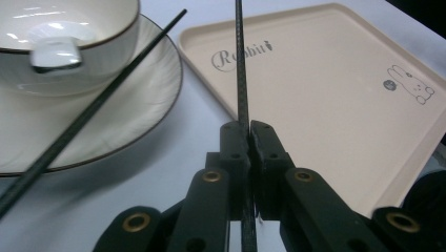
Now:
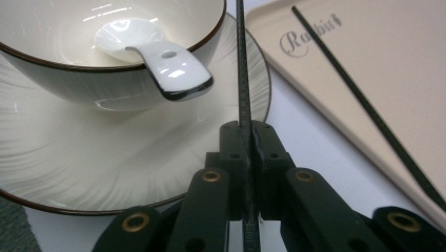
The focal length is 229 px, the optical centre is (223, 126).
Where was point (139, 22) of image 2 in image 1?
[72, 25]
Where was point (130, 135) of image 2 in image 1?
[47, 121]
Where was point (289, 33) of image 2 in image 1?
[222, 51]
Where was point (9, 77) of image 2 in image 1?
out of view
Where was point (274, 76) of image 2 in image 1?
[199, 85]
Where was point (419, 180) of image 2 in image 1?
hidden
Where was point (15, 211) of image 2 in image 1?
out of view
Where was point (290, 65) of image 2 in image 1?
[217, 77]
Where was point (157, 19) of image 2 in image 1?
[88, 23]
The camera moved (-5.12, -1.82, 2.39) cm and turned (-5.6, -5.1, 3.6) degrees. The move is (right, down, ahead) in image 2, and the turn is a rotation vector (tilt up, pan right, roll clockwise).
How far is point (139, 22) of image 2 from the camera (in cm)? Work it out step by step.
In image 1: (72, 25)
Lens distortion: small
Without the rotation = (72, 25) rotated by (5.6, 5.1, -3.6) degrees = (87, 13)
Disparity in x = 87 - 139 = -52 px
Pixels from centre = 87 - 223 = -136 px
Depth = (focal length * move right - pixels from centre * move ahead) / disparity = (229 * (-5.12) - (-136) * 2.39) / (-52) = (-1172.48 - (-325.04)) / (-52) = -847.44 / (-52) = 16.3 cm
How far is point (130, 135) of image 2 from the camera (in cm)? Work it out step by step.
In image 1: (47, 121)
Lens distortion: small
Without the rotation = (47, 121) rotated by (5.6, 5.1, -3.6) degrees = (76, 109)
Disparity in x = 76 - 130 = -54 px
Pixels from centre = 76 - 223 = -147 px
Depth = (focal length * move right - pixels from centre * move ahead) / disparity = (229 * (-5.12) - (-147) * 2.39) / (-54) = (-1172.48 - (-351.33)) / (-54) = -821.15 / (-54) = 15.2 cm
